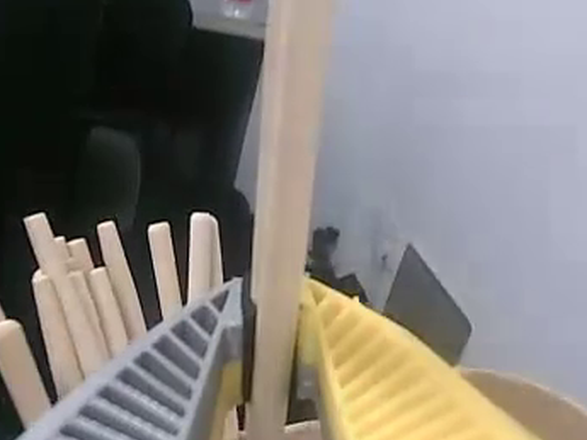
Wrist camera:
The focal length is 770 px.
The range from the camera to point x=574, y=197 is 34.3in.
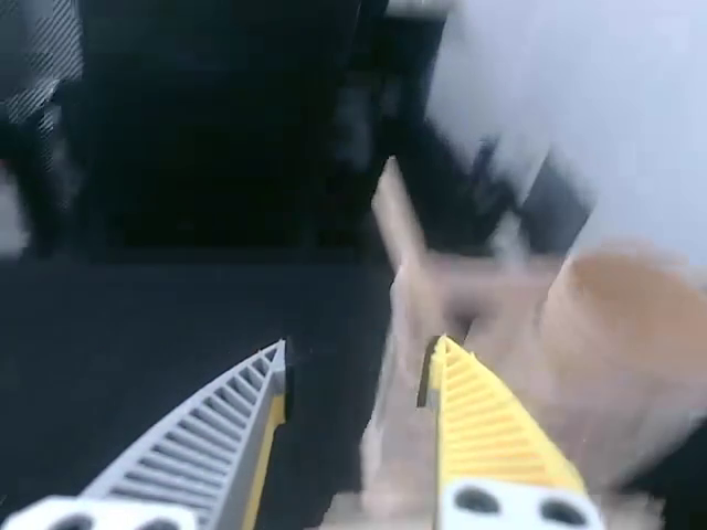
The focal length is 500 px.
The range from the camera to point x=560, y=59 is 39.7in.
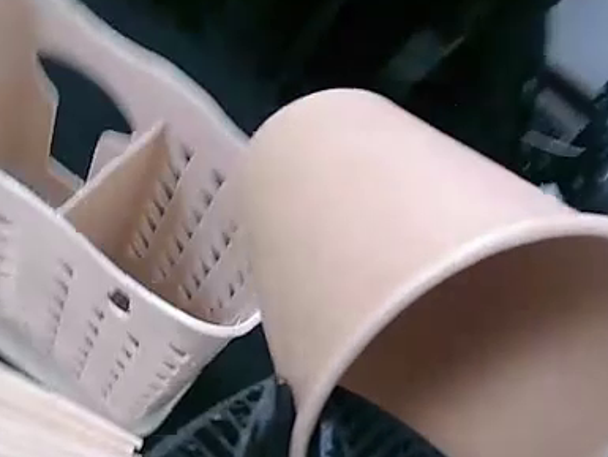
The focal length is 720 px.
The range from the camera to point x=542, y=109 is 42.2in.
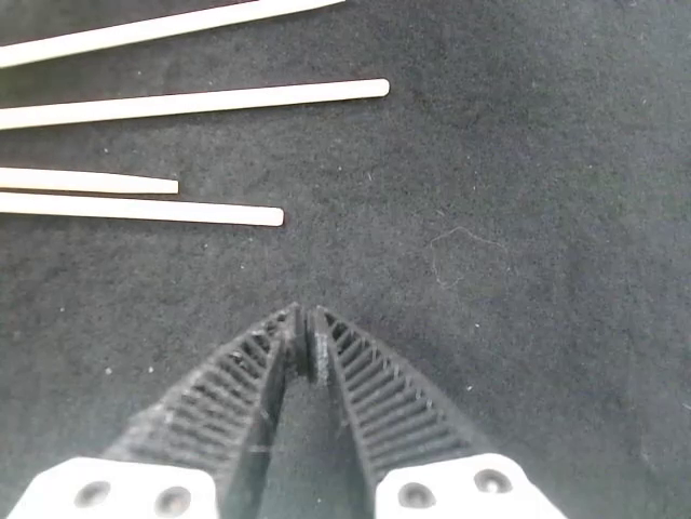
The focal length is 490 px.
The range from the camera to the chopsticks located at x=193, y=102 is 6.6in.
